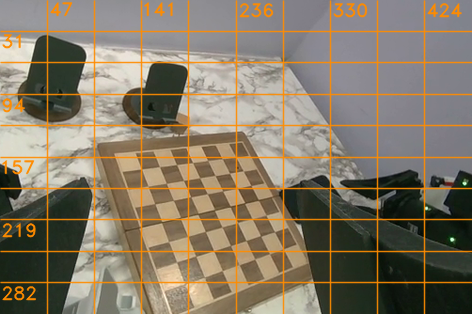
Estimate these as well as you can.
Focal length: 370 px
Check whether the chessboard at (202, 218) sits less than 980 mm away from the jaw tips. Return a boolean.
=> true
